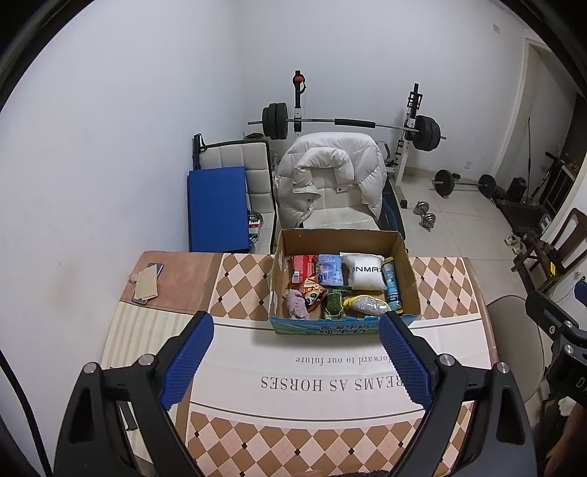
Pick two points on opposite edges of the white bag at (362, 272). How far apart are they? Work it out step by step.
Physical size ≈ 9.6 cm
Edge pixels: (362, 290), (363, 253)
Apparent size = sqrt((363 - 362)^2 + (290 - 253)^2) = 37 px
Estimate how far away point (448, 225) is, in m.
1.652
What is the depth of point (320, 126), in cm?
166.1
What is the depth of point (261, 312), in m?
0.545
